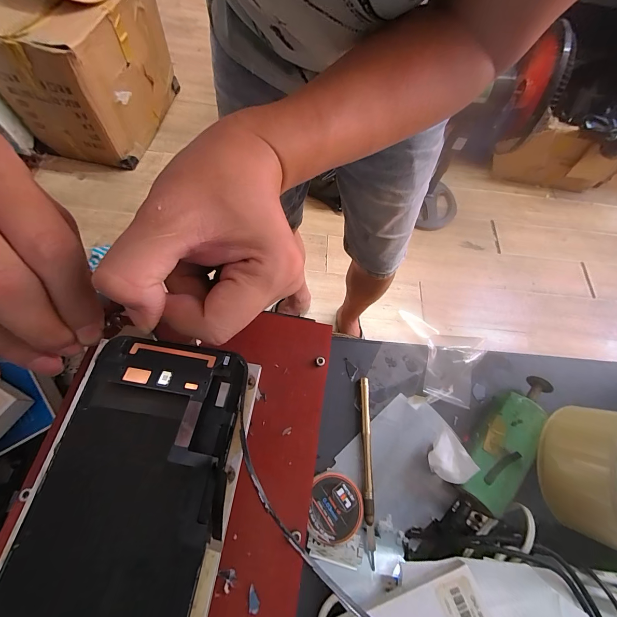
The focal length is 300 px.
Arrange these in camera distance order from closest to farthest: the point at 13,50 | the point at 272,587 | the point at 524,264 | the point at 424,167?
the point at 272,587 < the point at 424,167 < the point at 13,50 < the point at 524,264

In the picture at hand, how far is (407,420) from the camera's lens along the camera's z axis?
26.7cm

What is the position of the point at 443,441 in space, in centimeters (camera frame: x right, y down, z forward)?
(10.6, 10.5, 23.5)

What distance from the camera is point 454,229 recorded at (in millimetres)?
1401

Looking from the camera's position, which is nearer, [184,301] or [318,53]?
[184,301]

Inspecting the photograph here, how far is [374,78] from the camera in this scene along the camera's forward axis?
0.661 feet

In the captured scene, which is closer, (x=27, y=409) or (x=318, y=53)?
(x=27, y=409)

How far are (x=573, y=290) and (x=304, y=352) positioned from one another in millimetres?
1629

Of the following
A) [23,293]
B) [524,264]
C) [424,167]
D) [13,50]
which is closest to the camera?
[23,293]

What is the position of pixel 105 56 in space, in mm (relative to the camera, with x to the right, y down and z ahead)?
(-728, -904, 1067)

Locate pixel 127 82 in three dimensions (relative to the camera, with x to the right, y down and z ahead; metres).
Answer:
(-0.713, -0.890, 1.171)

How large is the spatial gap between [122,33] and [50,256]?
1.530m

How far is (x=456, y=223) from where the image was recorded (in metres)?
1.418

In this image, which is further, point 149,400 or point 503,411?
point 503,411

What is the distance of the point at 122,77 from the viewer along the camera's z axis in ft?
3.739

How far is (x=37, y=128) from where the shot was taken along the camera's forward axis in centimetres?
116.1

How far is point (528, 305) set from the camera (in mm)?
1281

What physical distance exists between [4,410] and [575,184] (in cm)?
213.9

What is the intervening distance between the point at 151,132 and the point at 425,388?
1.678 m

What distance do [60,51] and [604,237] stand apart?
2.339 meters

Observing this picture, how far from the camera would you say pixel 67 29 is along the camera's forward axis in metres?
0.942

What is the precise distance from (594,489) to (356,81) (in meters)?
0.319

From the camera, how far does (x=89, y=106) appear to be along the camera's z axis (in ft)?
3.472
